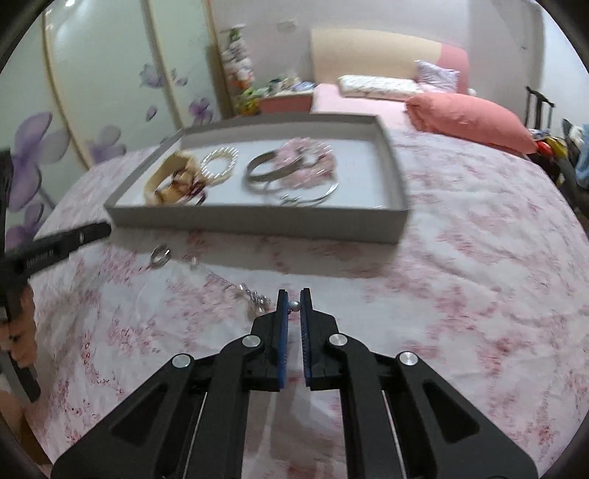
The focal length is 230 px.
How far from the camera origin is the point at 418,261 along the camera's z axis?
0.153 meters

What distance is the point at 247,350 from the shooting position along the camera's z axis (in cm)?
6.6

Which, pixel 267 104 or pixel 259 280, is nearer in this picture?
pixel 259 280

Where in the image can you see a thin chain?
(253, 297)

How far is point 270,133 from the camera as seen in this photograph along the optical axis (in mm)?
312

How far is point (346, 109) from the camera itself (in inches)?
47.62

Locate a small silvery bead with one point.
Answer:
(293,304)

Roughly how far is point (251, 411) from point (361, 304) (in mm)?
94

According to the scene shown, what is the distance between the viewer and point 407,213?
5.58 inches

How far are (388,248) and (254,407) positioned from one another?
0.143 metres

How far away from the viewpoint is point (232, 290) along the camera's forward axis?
0.156 m

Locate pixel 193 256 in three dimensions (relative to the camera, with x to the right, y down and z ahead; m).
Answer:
(-0.087, 0.015, 0.182)

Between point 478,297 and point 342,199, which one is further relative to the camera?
point 342,199

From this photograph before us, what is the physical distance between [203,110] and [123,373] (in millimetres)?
1969

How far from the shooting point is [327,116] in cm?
28.9

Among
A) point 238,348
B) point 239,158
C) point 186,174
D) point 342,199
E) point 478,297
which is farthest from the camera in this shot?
point 239,158

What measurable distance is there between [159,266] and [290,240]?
12.0 cm

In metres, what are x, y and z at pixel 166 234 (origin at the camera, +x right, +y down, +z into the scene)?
(-0.129, -0.004, 0.204)

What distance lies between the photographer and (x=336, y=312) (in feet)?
0.450
